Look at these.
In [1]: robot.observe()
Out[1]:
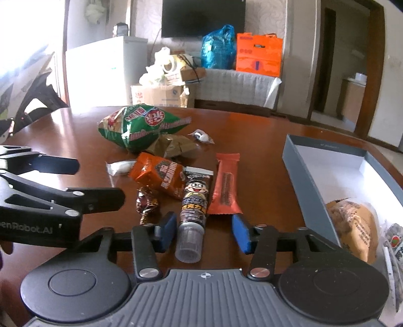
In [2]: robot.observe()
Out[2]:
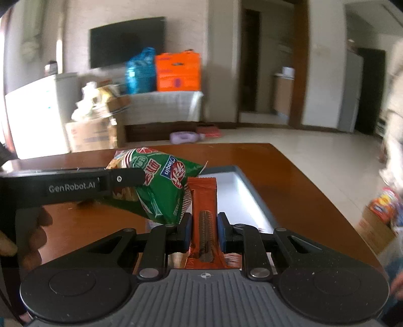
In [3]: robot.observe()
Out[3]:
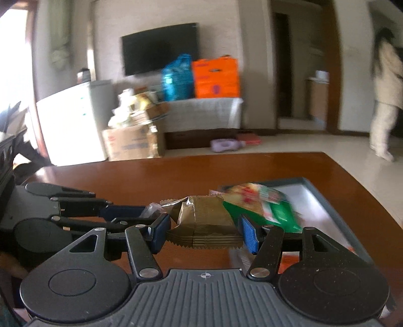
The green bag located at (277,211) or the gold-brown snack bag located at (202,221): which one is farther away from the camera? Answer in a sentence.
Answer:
Depth comparison of the green bag located at (277,211) and the gold-brown snack bag located at (202,221): the farther is the green bag.
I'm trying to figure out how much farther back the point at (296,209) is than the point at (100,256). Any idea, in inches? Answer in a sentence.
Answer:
The point at (296,209) is farther from the camera than the point at (100,256) by 10.1 inches.
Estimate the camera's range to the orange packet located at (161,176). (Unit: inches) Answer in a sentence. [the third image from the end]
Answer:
Looking through the camera, the orange packet located at (161,176) is about 7.8 inches away.
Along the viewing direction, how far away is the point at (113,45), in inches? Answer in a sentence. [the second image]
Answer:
From where the picture was taken, the point at (113,45) is about 62.7 inches away.
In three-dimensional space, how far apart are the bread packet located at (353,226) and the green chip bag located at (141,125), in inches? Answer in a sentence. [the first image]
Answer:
The direct distance between the bread packet located at (353,226) and the green chip bag located at (141,125) works out to 10.8 inches.
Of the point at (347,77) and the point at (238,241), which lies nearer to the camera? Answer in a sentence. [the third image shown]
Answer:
Depth-wise, of the point at (347,77) and the point at (238,241), the nearer is the point at (238,241).
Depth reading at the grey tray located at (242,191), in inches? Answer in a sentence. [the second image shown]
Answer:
The grey tray located at (242,191) lies at roughly 13.3 inches from the camera.
